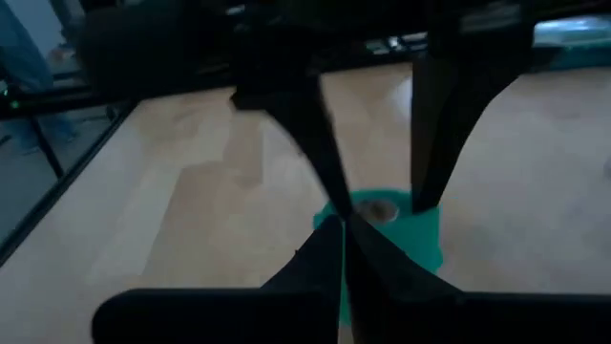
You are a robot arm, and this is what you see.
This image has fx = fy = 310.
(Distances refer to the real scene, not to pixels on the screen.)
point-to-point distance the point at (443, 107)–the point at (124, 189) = 30.2 centimeters.
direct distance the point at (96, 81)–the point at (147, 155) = 29.4 centimeters.
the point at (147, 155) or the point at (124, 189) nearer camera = The point at (124, 189).
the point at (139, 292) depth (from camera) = 3.5 centimeters.
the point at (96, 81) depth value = 8.9 centimeters.
